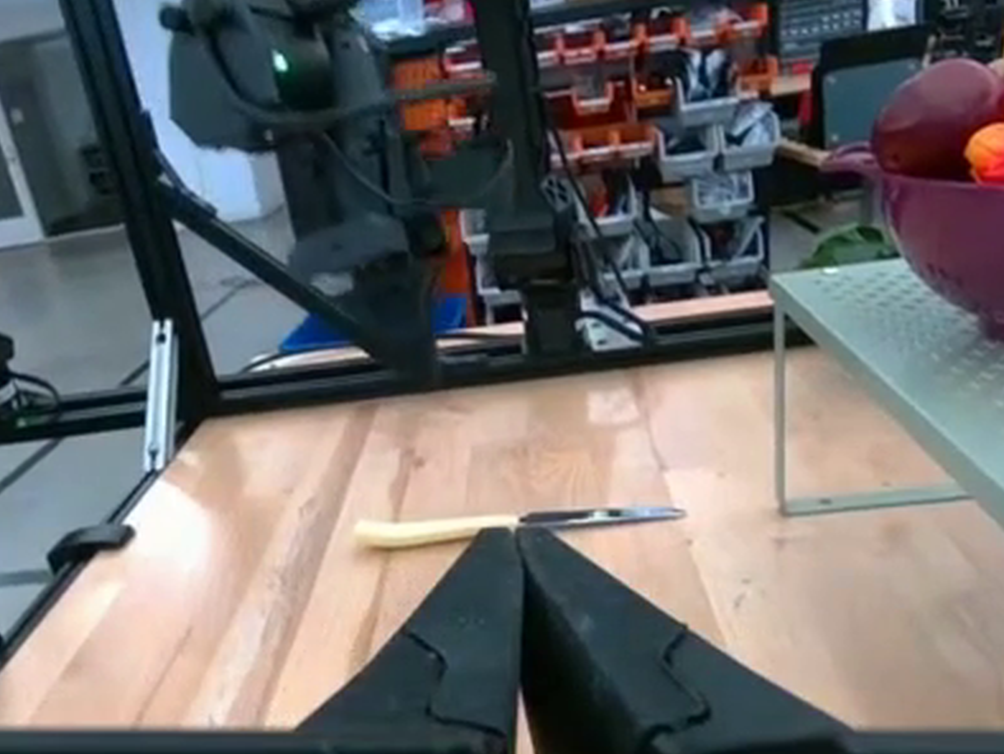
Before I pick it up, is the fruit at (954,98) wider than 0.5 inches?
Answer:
Yes.
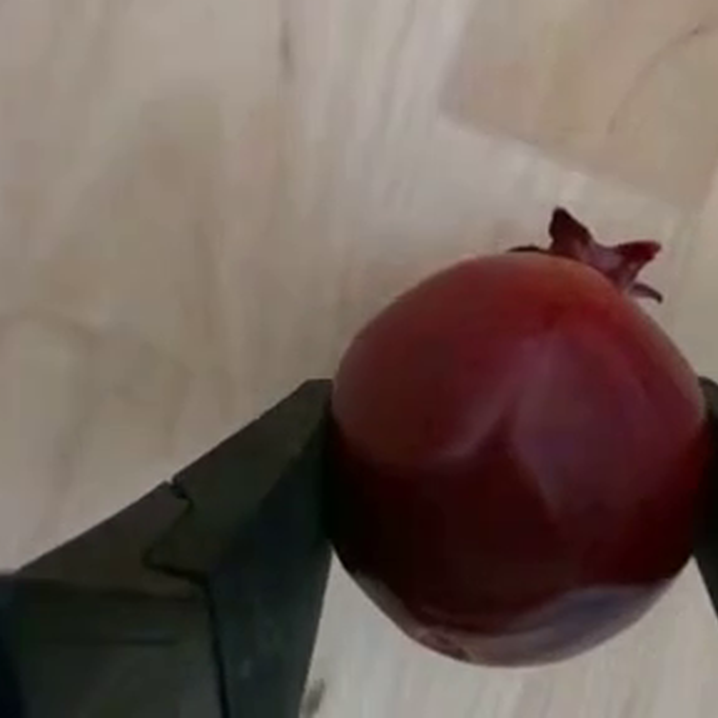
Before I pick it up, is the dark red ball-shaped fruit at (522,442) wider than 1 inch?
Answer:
Yes.
